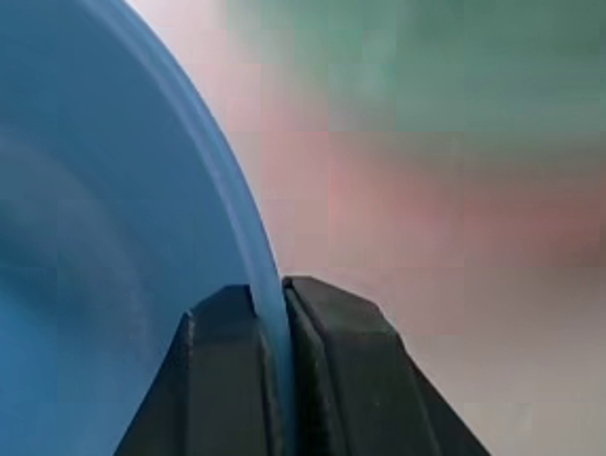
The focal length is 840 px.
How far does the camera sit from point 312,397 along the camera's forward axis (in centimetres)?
7.4

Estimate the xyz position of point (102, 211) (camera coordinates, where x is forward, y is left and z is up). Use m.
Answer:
(0.117, 0.028, 0.002)

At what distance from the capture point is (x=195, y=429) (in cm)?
6.6

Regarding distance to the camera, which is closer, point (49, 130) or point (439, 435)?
point (439, 435)

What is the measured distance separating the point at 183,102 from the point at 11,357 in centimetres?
6.1

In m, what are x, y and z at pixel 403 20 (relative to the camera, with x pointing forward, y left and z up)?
(0.242, -0.028, 0.058)

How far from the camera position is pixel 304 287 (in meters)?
0.09

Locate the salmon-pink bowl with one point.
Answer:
(511,202)

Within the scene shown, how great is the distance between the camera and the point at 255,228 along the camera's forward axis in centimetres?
8.5

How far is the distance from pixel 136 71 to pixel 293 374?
3.5cm

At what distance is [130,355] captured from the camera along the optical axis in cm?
12.1

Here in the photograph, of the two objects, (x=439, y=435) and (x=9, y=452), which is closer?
(x=439, y=435)

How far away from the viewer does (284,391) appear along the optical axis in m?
0.08

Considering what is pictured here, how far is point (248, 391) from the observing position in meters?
0.07

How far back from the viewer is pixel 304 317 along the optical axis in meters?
0.08

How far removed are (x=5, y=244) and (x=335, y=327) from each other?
0.07m
